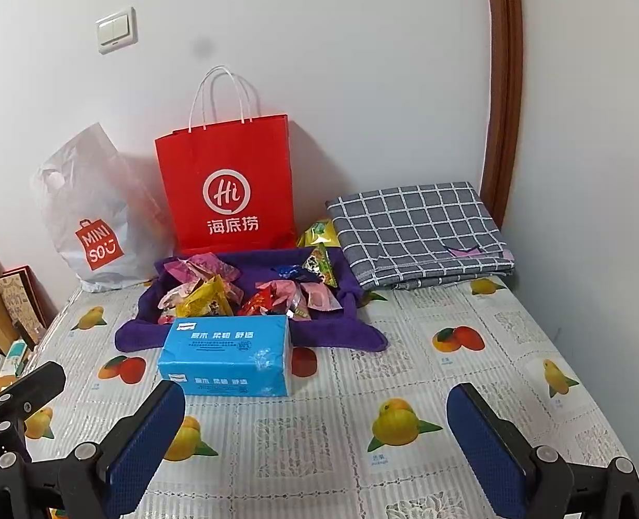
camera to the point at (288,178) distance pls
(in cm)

54 cm from the camera.

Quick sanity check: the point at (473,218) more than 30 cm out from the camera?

Yes.

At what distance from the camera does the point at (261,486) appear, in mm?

249 mm or so.

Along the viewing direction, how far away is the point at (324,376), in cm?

38 cm from the camera.

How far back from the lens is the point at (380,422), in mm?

Depth: 316 mm.

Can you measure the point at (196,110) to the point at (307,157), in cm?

It comes to 25 cm.

